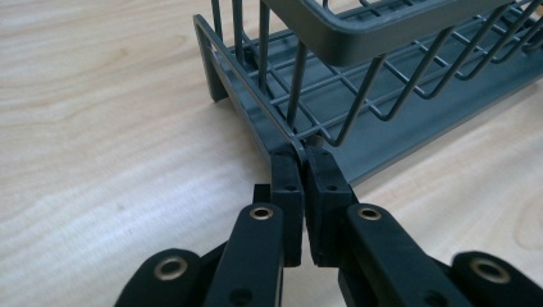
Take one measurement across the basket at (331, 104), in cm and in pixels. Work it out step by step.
Real size ≈ 20.3 cm
Edge pixels: (210, 91), (515, 91)
Apparent size = 515 - 210 = 305 px
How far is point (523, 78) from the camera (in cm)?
19.1
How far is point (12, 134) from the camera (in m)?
0.157
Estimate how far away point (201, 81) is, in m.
0.189
